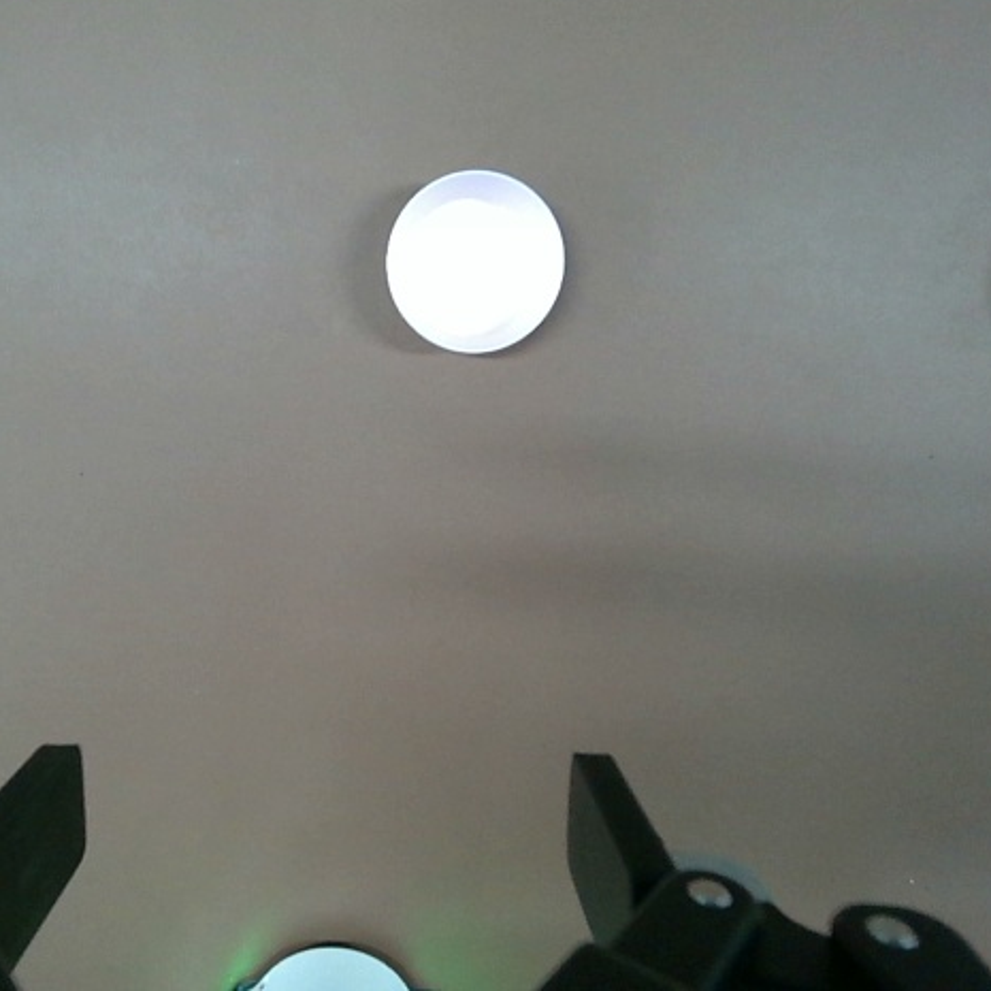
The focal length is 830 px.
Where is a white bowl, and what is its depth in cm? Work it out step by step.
Pixel: (474, 246)
Opposite edges: (475, 171), (475, 352)
Apparent span = 352 - 171 = 181 px
Actual span ≈ 12.4 cm
Distance from the camera = focal length × actual span / apparent span = 830 × 12.4 / 181 = 56.9 cm
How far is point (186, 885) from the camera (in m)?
0.703
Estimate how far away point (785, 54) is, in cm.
57.3
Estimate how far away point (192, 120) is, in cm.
58.6
